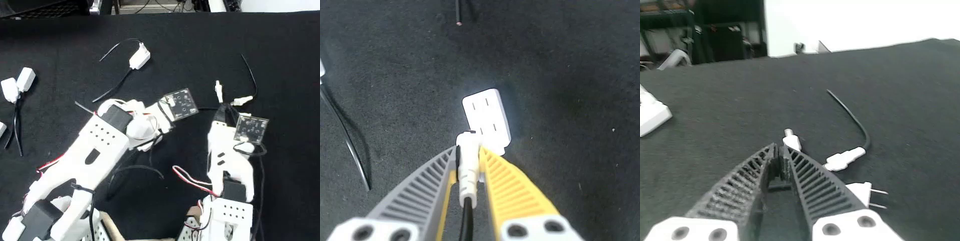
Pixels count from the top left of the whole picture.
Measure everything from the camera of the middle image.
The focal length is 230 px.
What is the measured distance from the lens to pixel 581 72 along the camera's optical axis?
190 millimetres

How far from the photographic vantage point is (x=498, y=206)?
87mm

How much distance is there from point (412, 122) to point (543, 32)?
0.484 ft

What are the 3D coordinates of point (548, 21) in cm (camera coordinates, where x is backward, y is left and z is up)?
(-19.2, -6.2, 8.0)

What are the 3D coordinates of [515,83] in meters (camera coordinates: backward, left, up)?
(-0.204, -0.037, 0.030)

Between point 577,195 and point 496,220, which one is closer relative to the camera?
point 496,220

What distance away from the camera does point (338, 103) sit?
0.25m

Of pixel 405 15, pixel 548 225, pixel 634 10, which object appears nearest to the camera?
pixel 548 225

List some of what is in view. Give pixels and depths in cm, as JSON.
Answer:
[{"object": "white plug", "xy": [468, 168], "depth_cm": 12.1}, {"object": "black table", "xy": [569, 65], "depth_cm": 19.2}, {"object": "outlet socket", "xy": [488, 112], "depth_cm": 19.6}]

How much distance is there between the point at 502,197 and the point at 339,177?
238 millimetres

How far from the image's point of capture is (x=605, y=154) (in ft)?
0.64

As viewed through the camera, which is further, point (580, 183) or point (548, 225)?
point (580, 183)

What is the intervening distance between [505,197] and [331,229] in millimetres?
278

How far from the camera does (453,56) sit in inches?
8.39

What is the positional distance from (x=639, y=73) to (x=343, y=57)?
276mm

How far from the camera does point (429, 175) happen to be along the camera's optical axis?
10.3cm

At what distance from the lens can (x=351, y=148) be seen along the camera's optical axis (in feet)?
0.82

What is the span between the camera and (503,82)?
0.676 feet
